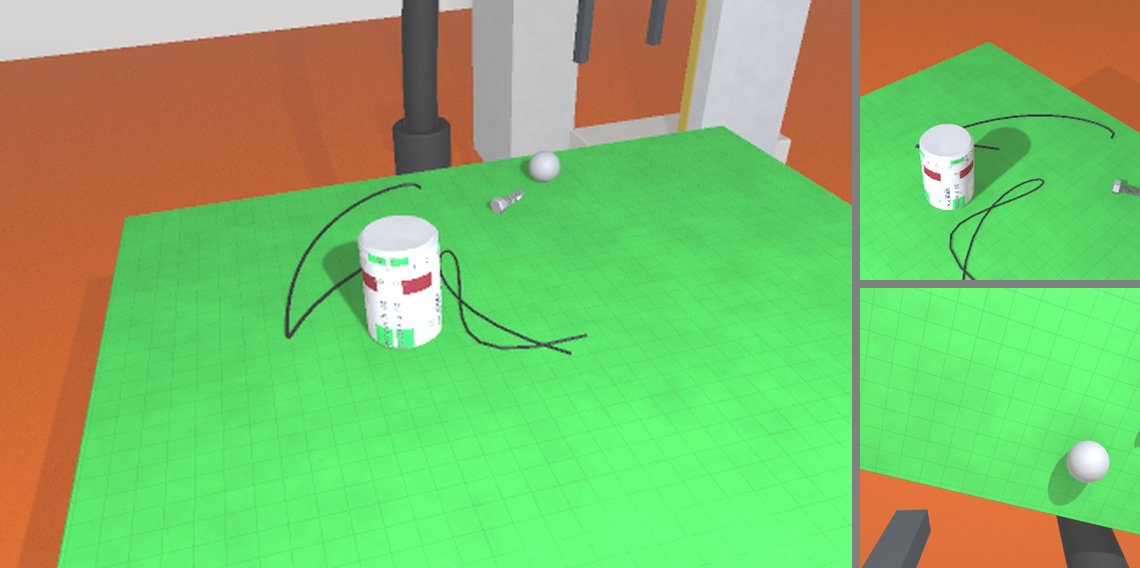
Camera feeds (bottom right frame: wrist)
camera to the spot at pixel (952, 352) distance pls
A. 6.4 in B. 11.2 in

B

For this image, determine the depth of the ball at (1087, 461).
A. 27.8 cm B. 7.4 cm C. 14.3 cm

A

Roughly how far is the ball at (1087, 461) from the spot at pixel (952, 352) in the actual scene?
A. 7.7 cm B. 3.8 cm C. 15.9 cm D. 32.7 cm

C

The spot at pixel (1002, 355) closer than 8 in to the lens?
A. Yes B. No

B

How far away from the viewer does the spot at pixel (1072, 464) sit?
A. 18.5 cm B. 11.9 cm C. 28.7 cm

C

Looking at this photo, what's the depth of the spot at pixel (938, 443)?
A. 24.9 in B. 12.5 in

B

